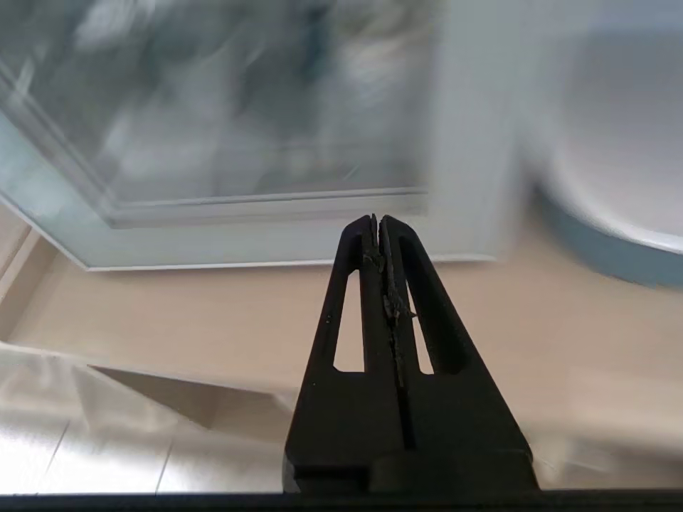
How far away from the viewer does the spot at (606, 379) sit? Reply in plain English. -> I'd estimate 34.6 cm.
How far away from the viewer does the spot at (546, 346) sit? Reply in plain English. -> I'd estimate 36.4 cm.
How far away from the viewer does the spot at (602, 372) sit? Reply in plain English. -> I'd estimate 34.9 cm.
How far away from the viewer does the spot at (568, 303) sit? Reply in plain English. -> I'd estimate 38.0 cm.
